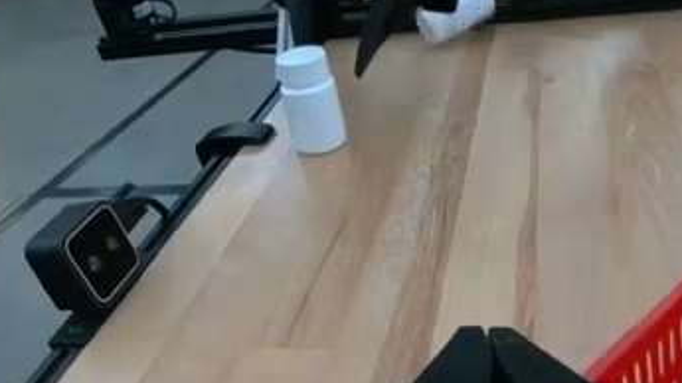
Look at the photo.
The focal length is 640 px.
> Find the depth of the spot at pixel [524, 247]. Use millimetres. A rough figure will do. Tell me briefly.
Somewhere near 342 millimetres.
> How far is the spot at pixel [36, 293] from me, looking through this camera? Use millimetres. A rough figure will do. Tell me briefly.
Estimated at 1963 millimetres.
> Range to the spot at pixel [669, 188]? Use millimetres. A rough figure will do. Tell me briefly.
Somewhere near 360 millimetres.
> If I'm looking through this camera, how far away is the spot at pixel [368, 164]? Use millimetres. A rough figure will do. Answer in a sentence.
That's 460 millimetres.
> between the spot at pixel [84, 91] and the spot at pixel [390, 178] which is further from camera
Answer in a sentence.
The more distant is the spot at pixel [84, 91].
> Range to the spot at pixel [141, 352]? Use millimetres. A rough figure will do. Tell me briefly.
About 337 millimetres from the camera.
